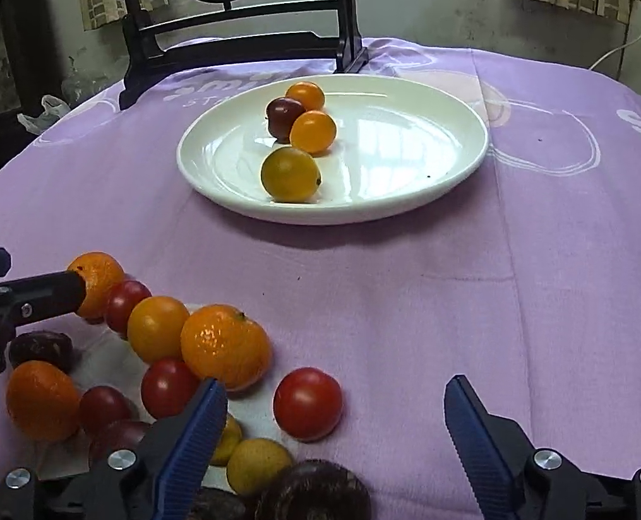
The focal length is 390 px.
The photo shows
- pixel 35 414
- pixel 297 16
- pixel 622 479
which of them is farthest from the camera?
pixel 297 16

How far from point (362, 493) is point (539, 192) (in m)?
0.25

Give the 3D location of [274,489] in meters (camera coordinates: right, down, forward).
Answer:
(-0.017, 0.081, 0.120)

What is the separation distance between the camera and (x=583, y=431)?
13.8 cm

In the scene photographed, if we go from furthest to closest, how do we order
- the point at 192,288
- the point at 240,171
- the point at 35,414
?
the point at 240,171, the point at 192,288, the point at 35,414

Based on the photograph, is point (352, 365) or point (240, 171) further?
point (240, 171)

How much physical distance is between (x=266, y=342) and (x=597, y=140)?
36.9 centimetres

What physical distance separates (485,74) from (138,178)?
0.42 meters

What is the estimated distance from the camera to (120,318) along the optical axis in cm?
19.7

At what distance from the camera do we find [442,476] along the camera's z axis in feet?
0.46

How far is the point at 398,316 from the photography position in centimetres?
20.3

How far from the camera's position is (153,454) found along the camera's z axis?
77mm

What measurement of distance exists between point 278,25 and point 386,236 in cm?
105.6

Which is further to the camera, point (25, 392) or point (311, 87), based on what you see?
point (311, 87)

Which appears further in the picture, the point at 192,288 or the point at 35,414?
the point at 192,288

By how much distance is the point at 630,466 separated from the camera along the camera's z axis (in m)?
0.12

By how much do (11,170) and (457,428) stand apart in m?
0.59

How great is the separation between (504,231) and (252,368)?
18.2cm

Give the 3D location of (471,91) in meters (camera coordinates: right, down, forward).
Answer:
(0.167, -0.193, 0.386)

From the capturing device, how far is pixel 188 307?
22.1cm

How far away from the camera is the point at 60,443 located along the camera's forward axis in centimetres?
15.8

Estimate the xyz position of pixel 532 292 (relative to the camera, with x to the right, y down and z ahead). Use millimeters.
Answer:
(122, 18, 202)

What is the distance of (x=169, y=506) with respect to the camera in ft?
0.22
